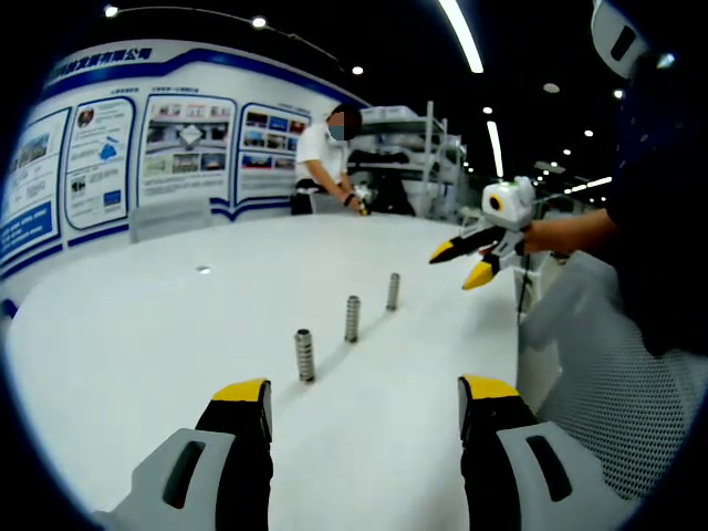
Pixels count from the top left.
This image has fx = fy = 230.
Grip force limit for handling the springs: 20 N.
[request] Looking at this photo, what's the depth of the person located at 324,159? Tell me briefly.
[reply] It's about 140.2 centimeters away.
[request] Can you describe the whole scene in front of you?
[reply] A white table stretches out ahead, with three metal coil springs standing upright in a row on it. A person in a white top stands at the far side near wall display panels and shelving, while another person's arm reaches in from the right with a yellow-tipped gripper. My own two yellow-tipped fingers are open at the bottom of the view.
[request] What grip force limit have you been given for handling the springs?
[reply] 20 N
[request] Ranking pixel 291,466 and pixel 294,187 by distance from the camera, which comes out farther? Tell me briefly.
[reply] That would be pixel 294,187.
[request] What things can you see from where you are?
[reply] I can see metal coil springs, a white table, people, another yellow-tipped gripper, wall display panels, shelving, a mesh-backed chair and ceiling lights.
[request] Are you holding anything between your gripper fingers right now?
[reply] No, my fingers are open with nothing gripped between them.
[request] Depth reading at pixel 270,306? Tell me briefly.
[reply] I'd say 33.7 centimeters.
